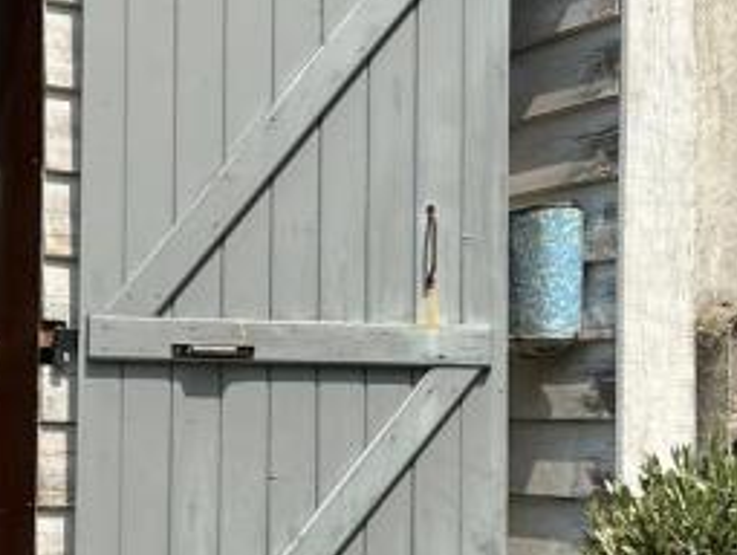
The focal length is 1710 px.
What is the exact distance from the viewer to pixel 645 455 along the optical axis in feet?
10.8

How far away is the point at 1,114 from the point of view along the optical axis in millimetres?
3258

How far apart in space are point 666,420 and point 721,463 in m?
0.65

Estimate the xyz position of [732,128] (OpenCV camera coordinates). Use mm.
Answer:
(743, -303, 3499)

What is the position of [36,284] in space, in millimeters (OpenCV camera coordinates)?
(-592, 13, 3052)

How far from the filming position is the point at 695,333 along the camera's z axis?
3419mm

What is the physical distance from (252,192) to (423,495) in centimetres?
62

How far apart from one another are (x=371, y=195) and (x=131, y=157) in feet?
1.43

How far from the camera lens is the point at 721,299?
11.3ft

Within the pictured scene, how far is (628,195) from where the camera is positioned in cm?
332

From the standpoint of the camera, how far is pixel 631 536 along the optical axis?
2.69 meters

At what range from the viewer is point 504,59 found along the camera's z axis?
3.18 meters

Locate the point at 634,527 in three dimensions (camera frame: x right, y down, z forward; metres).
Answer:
(0.42, 0.40, 2.69)

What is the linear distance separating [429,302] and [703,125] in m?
0.75

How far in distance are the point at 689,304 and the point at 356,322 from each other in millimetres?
746

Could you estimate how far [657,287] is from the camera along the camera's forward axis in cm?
335

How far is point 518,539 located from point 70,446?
1.00 metres

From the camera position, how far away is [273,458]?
3002 mm
